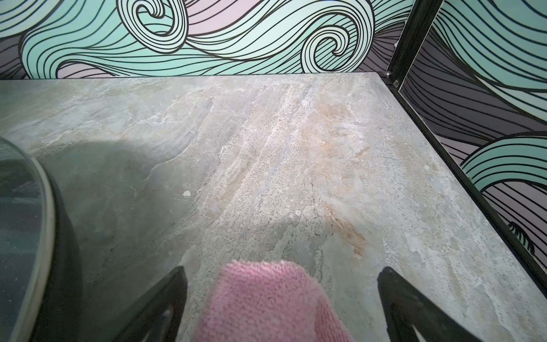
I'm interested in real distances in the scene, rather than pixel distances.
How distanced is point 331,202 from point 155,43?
0.420 m

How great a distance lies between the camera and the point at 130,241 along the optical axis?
0.557 feet

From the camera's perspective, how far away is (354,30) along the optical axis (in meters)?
0.368

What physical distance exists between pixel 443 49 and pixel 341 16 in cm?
18.2

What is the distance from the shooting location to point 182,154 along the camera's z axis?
0.237m

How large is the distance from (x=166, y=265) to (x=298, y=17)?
1.339 ft

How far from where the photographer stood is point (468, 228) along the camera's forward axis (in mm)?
191

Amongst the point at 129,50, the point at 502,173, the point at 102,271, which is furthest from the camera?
the point at 129,50

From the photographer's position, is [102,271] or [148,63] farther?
[148,63]

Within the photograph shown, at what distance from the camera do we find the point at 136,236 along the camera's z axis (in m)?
0.172

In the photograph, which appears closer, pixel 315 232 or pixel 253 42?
pixel 315 232

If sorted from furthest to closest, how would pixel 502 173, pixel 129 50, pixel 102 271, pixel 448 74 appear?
pixel 129 50, pixel 448 74, pixel 502 173, pixel 102 271

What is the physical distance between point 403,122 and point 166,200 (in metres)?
0.337

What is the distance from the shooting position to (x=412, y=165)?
0.240m

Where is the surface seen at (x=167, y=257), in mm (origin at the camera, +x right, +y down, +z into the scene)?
(-94, 70, 163)

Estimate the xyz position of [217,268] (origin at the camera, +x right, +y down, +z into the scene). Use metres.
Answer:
(-0.050, 0.077, 0.159)

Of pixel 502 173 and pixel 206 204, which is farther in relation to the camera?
pixel 502 173

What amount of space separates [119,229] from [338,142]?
0.846ft

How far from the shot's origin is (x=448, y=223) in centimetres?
19.3

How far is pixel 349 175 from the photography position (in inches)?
8.89

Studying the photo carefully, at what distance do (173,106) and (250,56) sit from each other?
7.15 inches

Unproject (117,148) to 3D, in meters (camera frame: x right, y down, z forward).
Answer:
(-0.202, -0.025, 0.241)

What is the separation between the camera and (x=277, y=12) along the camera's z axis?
345mm
